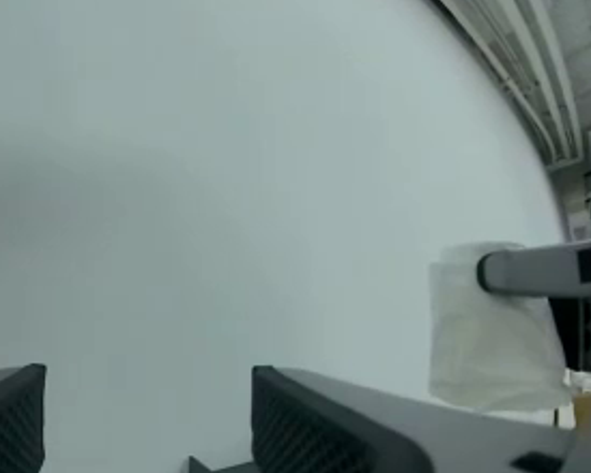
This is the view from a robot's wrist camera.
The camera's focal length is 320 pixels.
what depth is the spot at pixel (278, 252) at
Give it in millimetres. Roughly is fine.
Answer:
277 mm
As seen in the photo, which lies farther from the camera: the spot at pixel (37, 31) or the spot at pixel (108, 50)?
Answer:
The spot at pixel (108, 50)
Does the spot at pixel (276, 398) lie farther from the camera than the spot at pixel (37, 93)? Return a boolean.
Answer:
False
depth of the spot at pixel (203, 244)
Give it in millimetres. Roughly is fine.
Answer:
224 mm
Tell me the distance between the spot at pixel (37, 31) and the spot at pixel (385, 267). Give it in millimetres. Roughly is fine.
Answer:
414 mm
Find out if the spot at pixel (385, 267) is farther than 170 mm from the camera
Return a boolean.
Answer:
True
